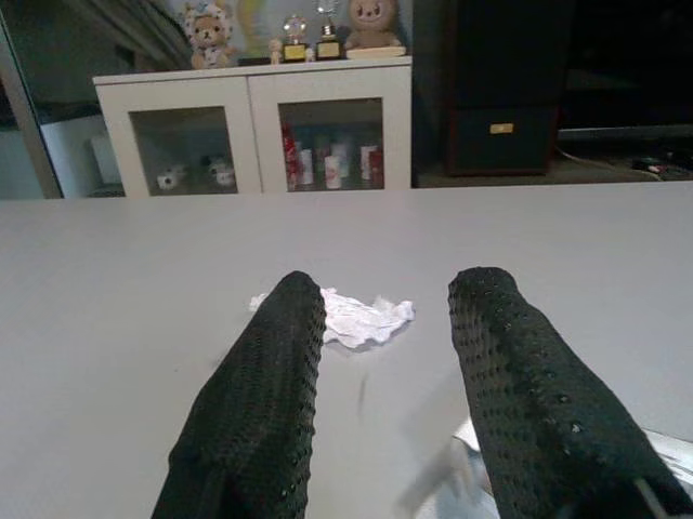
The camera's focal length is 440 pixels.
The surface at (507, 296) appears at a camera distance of 7.9 cm.
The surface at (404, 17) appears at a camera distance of 118.5 cm.
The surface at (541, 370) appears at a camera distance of 6.3 cm.
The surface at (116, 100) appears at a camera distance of 98.7 cm.
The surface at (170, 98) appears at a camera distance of 97.9 cm.
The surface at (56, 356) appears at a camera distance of 30.4 cm.
